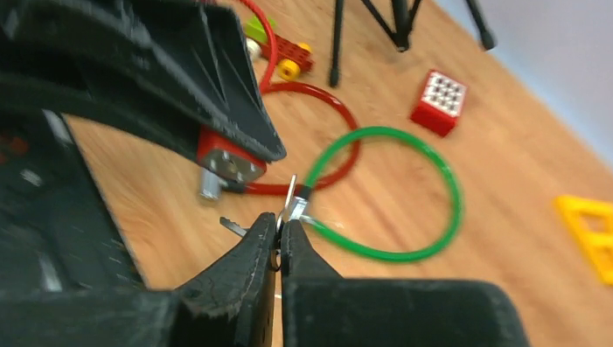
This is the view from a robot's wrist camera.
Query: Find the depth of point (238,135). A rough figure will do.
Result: The depth is 17 centimetres.
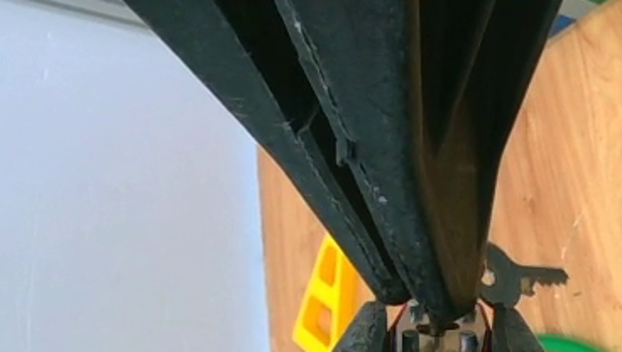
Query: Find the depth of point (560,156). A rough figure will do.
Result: The depth is 44 centimetres.
